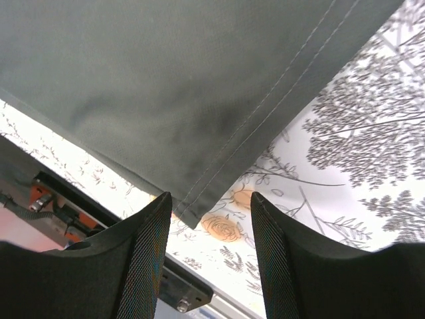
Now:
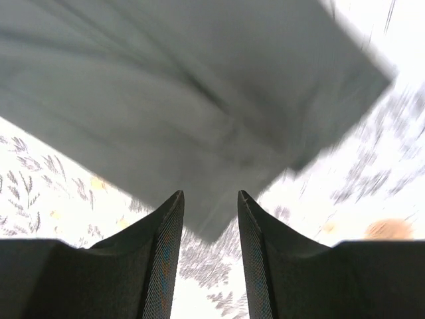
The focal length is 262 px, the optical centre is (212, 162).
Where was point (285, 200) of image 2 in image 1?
out of view
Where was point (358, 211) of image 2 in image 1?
out of view
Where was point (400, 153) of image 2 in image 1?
out of view
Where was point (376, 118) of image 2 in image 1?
out of view
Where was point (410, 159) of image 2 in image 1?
out of view
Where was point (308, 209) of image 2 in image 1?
out of view
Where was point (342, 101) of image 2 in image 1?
out of view
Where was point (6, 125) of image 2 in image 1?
out of view
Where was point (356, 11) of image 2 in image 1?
out of view
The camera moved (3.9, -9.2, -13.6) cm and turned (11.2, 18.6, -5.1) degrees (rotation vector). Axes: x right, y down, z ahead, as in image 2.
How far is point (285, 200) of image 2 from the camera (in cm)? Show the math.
Match in image 1: out of view, so can't triangulate
Estimated depth ≈ 22.9 cm
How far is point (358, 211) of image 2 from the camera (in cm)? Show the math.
Match in image 1: out of view, so can't triangulate
Estimated depth ≈ 22.7 cm
